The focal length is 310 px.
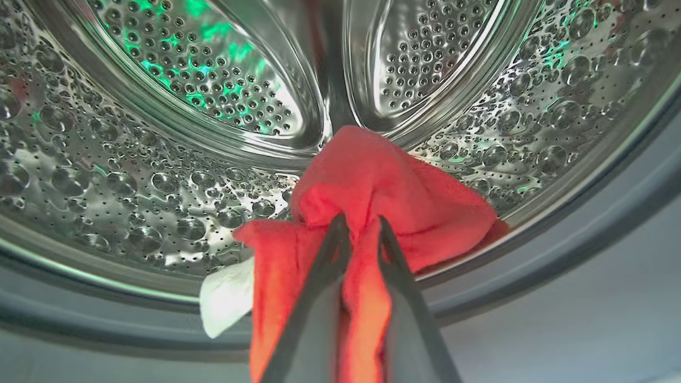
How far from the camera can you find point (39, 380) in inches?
4.83

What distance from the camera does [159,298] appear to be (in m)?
0.169

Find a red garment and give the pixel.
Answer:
(390, 183)

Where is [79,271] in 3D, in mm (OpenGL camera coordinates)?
(-130, -40, -163)

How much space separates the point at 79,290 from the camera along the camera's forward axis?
0.155m

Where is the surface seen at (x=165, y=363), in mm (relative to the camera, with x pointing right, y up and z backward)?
(-79, -78, -149)

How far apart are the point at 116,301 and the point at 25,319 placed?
34 millimetres

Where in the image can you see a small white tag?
(226,294)

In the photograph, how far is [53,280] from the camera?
0.151 meters

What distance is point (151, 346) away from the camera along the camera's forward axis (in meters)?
0.153

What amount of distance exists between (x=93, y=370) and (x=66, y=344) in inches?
0.64

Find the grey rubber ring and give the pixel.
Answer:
[656, 171]

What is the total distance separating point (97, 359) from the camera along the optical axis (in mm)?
139

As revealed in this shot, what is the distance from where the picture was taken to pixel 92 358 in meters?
0.139

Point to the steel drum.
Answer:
(151,140)

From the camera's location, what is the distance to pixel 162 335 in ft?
0.517
